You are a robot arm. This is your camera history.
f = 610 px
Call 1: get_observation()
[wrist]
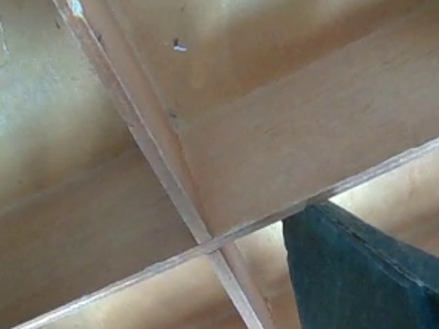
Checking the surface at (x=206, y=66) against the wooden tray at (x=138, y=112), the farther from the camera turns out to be the surface at (x=206, y=66).
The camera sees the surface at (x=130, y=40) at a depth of 14.0 centimetres.
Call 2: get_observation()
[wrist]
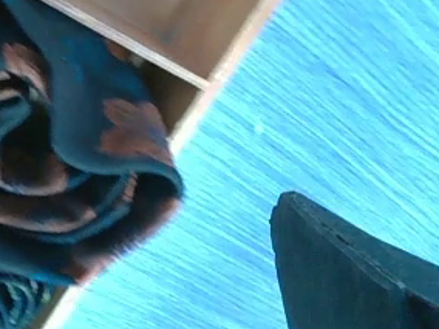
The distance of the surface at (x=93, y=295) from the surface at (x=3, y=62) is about 16.7 centimetres.
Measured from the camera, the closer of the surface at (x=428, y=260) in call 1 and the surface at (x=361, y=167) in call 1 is the surface at (x=428, y=260) in call 1.
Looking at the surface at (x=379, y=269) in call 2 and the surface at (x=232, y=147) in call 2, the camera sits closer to the surface at (x=379, y=269) in call 2.
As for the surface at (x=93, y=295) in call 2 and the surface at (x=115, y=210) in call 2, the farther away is the surface at (x=93, y=295) in call 2.
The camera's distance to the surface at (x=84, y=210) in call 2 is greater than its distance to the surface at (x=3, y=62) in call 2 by 3.6 centimetres.
